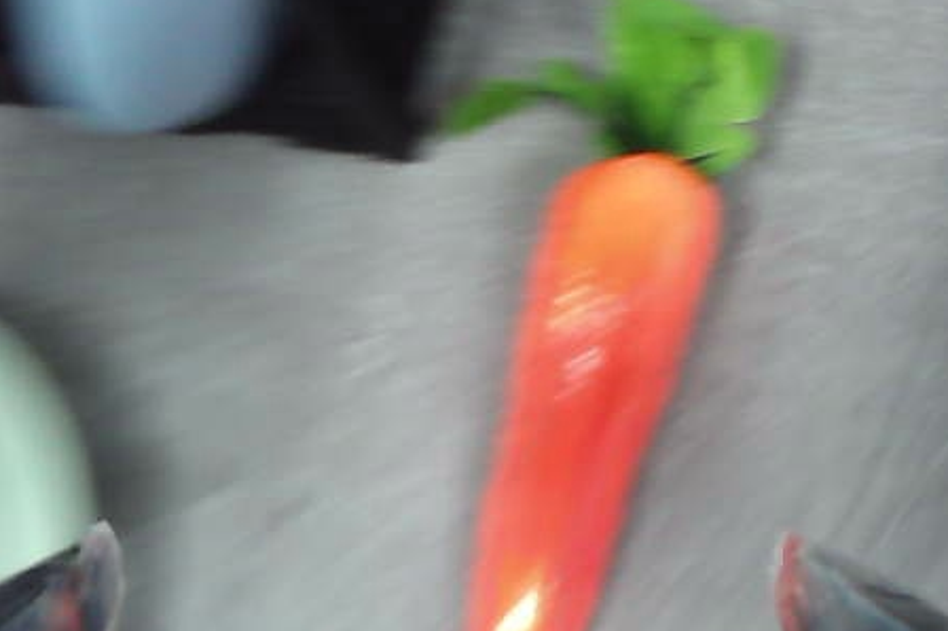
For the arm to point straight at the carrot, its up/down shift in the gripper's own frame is 2.1 cm up.
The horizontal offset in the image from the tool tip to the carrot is 4.0 cm to the right.
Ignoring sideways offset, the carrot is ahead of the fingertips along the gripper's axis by 9.6 cm.
